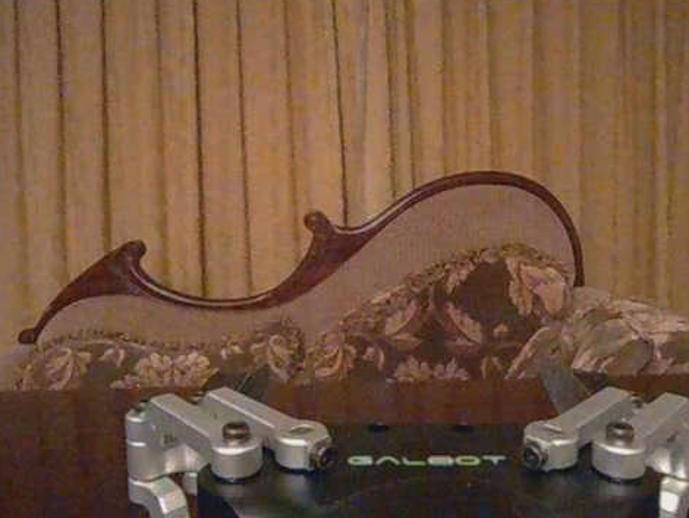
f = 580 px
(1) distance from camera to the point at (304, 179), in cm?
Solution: 225.3
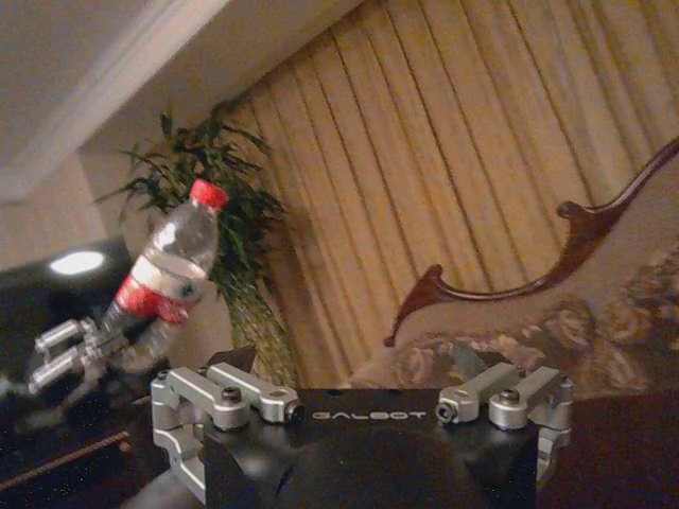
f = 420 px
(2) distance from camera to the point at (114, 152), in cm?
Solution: 275.7
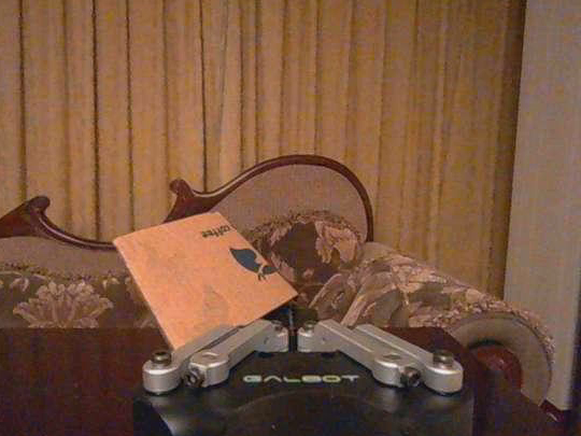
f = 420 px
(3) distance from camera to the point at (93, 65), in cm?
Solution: 206.3
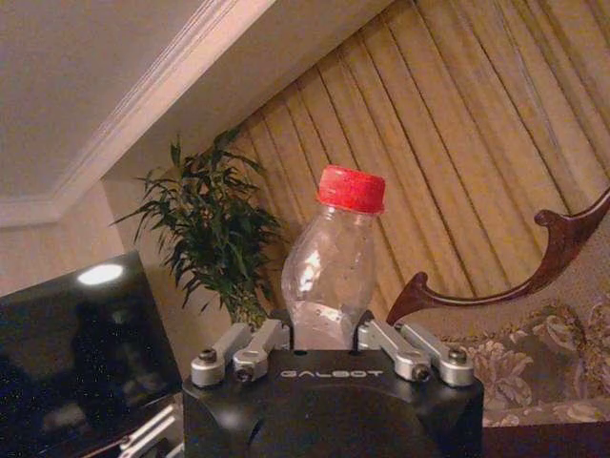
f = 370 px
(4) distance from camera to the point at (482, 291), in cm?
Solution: 206.5
